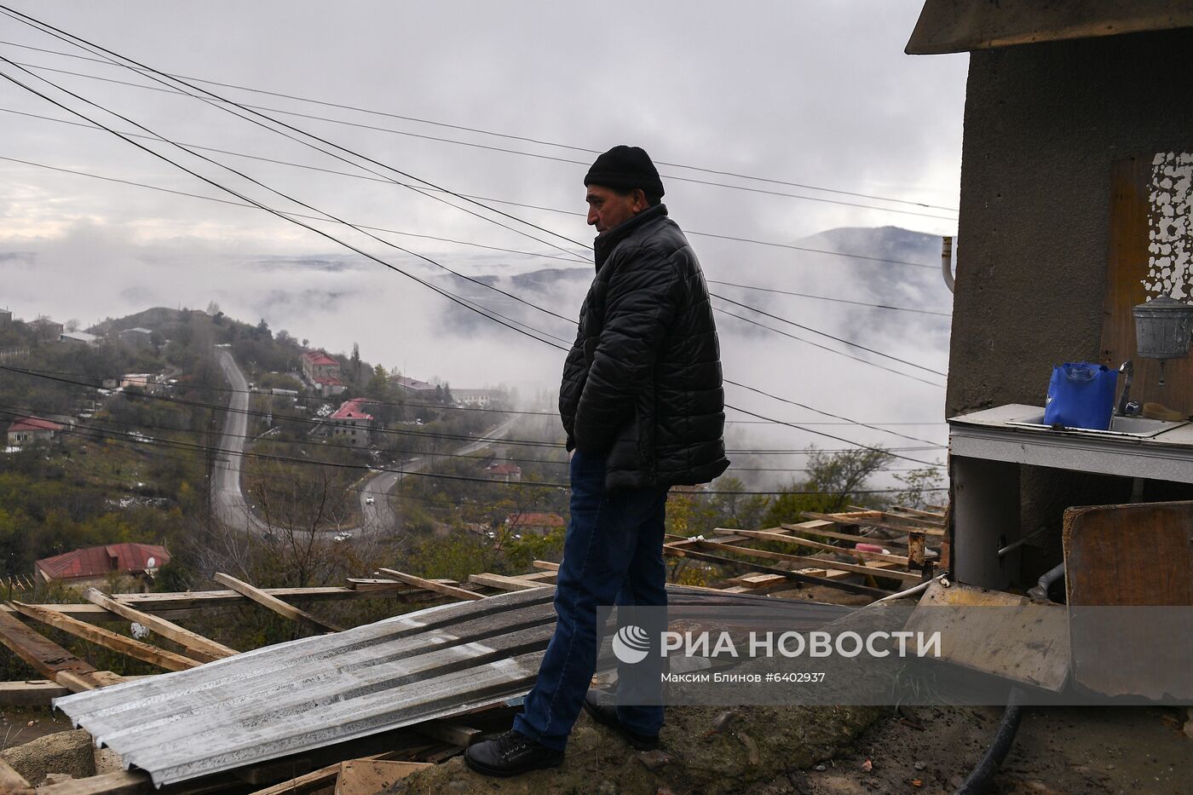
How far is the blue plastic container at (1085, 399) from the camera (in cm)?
369.3
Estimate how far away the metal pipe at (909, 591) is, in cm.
480.1
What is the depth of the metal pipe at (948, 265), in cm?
545.3
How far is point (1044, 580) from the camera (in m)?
3.992
